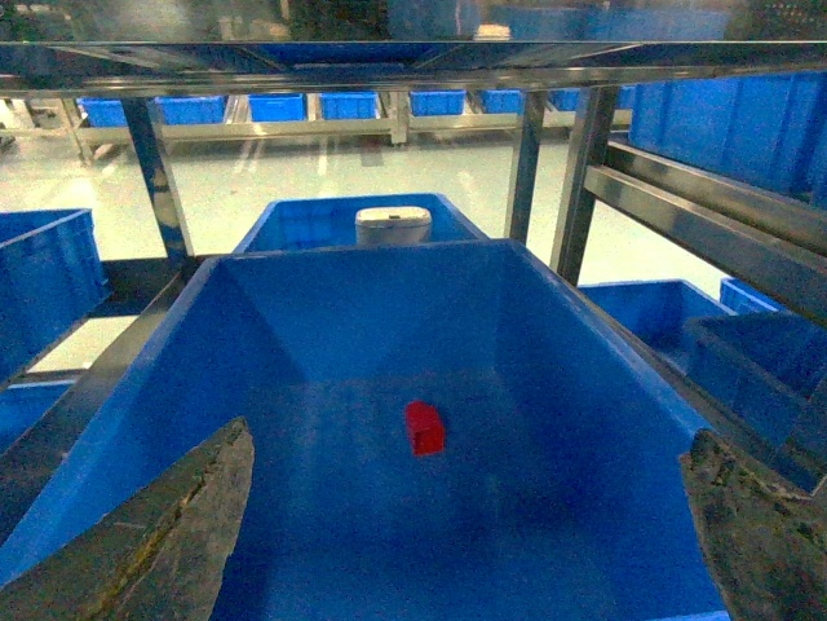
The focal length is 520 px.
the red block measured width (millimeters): 36
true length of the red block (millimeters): 56
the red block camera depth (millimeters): 520
